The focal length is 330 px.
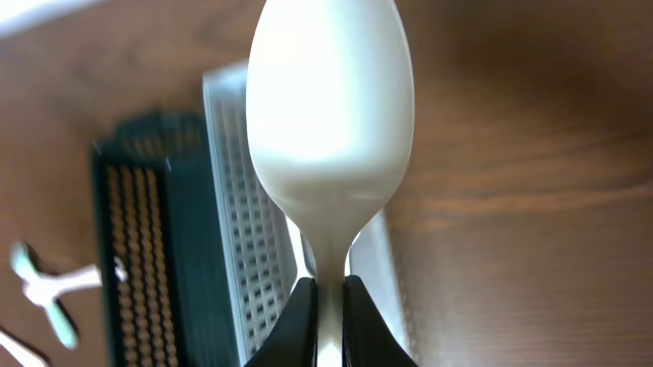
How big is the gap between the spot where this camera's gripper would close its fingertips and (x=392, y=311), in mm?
227

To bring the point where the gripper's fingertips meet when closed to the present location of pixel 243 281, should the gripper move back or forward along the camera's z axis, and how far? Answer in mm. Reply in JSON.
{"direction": "forward", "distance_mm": 168}

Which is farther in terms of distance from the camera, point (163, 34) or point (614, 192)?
point (163, 34)

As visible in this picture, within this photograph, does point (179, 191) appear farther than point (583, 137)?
Yes

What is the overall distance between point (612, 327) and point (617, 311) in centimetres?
1.3

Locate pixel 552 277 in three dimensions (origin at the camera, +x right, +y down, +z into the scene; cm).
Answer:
(18.6, 7.8, 26.7)

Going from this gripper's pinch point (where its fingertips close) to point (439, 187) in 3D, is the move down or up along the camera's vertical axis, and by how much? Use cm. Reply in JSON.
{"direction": "up", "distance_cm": 3.0}

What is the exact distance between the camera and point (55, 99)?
0.428 m

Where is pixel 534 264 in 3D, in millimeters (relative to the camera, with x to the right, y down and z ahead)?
(174, 68, 271)

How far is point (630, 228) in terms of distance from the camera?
0.838 feet

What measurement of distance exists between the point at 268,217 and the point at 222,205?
0.229 feet

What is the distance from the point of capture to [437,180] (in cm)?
29.5

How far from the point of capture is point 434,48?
303mm

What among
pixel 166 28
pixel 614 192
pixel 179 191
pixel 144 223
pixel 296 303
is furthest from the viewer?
pixel 166 28

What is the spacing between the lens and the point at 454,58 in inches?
11.72

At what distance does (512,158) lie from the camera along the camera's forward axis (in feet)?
0.920

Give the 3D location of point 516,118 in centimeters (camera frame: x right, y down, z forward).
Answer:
(16.5, -5.4, 28.1)

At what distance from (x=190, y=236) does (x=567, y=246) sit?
34.7 cm

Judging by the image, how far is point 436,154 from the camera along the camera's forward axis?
0.975 feet

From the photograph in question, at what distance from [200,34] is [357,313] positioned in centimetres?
39.0

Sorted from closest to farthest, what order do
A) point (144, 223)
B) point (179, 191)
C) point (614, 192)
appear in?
point (614, 192), point (144, 223), point (179, 191)

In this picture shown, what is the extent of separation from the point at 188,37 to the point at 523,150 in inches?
14.46

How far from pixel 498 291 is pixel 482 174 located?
9.9 centimetres

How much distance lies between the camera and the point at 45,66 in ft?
1.435

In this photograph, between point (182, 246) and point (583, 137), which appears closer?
point (583, 137)

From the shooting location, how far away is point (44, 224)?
1.374ft

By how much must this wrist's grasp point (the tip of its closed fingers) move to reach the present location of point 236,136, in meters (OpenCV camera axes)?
(-0.073, -0.074, 0.183)
